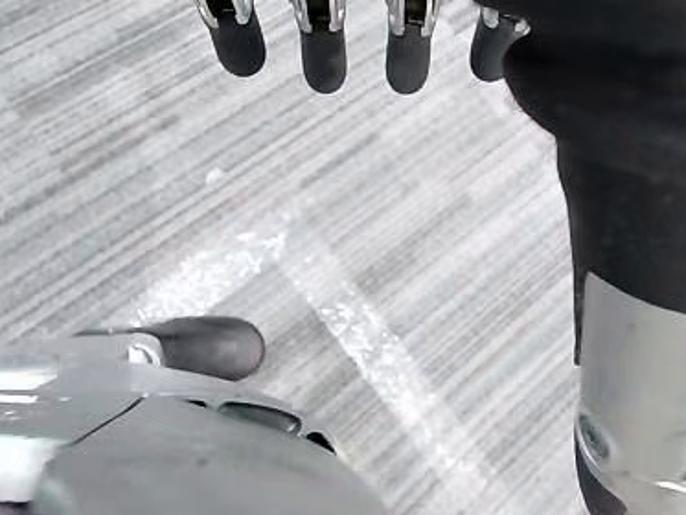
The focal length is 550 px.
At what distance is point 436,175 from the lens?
2.039ft

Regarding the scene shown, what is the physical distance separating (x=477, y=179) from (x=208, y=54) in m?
0.325

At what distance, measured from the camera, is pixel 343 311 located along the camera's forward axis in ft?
1.910

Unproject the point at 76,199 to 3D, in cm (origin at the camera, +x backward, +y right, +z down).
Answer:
(-54.9, -25.3, -5.7)

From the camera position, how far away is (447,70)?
63.7cm

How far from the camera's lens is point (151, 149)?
1.849ft

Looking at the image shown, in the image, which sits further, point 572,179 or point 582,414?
point 582,414

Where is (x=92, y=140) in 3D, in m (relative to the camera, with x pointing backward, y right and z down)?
(-0.555, -0.243, -0.115)

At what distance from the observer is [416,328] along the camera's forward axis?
0.598m

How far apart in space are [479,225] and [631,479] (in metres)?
0.545

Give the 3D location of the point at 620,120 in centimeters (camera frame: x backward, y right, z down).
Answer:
(-5.8, 3.0, -1.5)

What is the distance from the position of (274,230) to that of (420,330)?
0.187 meters

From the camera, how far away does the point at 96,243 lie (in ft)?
1.800

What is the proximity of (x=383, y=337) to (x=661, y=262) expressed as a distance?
0.531 m

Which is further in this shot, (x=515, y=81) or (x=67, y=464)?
(x=67, y=464)

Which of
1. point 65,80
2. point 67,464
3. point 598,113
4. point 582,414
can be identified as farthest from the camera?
point 65,80

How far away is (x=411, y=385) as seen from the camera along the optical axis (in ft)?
1.938

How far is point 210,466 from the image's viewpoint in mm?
205

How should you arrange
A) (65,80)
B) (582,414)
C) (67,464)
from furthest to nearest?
(65,80)
(67,464)
(582,414)

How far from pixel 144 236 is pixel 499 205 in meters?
0.386

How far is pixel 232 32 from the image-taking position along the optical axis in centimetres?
17.6

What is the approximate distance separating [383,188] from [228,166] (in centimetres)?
16.5

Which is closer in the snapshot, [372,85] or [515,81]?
[515,81]
